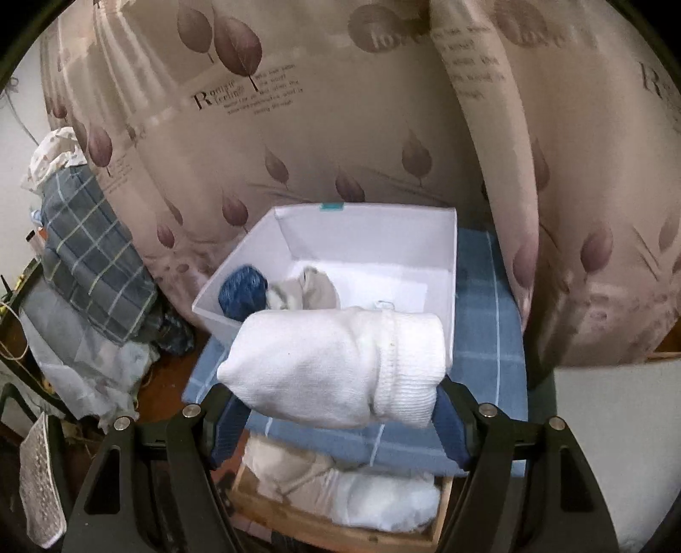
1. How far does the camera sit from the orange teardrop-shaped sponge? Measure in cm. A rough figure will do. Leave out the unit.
Not in view.
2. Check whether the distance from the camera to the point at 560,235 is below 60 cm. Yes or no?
Yes.
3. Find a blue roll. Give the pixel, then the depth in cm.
243,289, 33 cm
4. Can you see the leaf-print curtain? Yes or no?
Yes.
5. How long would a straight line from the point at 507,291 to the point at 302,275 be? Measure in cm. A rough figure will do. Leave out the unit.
31
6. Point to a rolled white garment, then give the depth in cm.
336,366, 9 cm
